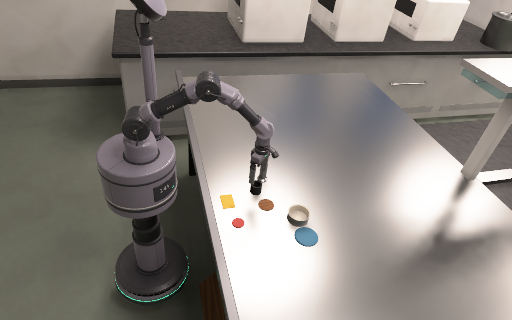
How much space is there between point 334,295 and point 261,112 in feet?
4.37

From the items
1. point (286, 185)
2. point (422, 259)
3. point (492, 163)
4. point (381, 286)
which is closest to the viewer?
point (381, 286)

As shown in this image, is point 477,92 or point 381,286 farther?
point 477,92

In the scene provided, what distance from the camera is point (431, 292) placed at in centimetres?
141.5

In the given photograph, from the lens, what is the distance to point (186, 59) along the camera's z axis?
3.02 m

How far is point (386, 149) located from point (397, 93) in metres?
1.99

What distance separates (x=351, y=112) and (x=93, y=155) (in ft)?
7.46

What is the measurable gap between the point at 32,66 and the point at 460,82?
478.1cm

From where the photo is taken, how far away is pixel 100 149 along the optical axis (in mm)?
1576

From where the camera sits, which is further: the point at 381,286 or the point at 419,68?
the point at 419,68

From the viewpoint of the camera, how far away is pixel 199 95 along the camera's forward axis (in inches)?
53.99

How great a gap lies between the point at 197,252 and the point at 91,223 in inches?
32.51

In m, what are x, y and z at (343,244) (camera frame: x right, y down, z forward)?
(0.385, 0.372, 1.559)

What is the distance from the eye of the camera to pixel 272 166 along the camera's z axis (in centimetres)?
193.1

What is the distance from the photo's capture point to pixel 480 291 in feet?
4.73

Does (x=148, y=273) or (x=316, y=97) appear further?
(x=316, y=97)

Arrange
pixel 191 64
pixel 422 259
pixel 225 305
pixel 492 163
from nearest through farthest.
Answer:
1. pixel 225 305
2. pixel 422 259
3. pixel 492 163
4. pixel 191 64

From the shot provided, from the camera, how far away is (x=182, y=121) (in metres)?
3.39

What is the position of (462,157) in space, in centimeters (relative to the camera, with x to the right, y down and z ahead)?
(133.8, -1.6, 229.6)

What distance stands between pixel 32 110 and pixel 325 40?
3061mm

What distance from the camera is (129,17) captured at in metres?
3.41

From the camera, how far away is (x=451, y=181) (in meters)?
1.99

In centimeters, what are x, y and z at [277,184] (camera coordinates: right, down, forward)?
(11.1, 12.6, 182.1)
